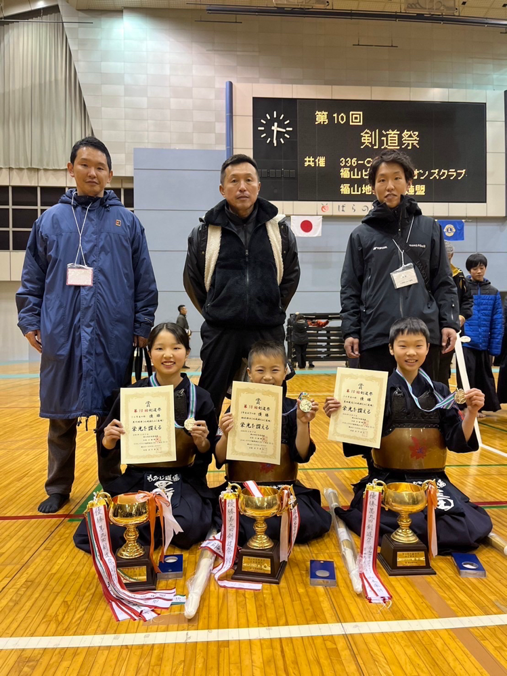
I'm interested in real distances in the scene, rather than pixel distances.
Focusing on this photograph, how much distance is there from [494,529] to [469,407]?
0.65 metres

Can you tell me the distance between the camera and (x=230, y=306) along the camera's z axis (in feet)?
7.68

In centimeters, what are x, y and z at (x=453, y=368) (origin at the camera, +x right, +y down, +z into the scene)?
(431, 65, 1073)

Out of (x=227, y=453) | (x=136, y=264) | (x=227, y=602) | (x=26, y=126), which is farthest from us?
(x=26, y=126)

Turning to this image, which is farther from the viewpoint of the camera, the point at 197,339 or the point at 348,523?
the point at 197,339

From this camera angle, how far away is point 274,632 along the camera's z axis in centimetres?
147

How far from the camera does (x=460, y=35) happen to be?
1219 centimetres

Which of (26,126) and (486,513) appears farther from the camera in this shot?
(26,126)

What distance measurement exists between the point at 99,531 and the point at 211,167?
11007mm

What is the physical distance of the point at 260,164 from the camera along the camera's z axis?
10547 millimetres

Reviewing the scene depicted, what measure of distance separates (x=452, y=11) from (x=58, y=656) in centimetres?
1189

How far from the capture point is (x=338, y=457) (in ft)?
12.2

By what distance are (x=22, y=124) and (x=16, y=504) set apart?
12264mm

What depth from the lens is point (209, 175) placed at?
38.2ft

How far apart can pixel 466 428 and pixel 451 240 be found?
10.5 metres

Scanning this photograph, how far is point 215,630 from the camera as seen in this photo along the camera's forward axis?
4.84ft

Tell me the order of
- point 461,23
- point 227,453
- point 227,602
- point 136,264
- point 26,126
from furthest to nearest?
point 26,126 → point 461,23 → point 136,264 → point 227,453 → point 227,602

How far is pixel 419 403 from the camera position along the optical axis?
2230 millimetres

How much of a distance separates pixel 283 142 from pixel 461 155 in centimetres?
392

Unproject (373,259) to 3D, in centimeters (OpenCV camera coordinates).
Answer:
(62, -41, 255)

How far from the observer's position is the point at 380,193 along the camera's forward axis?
2510mm

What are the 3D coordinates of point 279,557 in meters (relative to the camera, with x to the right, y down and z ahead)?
(0.10, 0.83, 1.88)

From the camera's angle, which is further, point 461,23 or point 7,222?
point 7,222
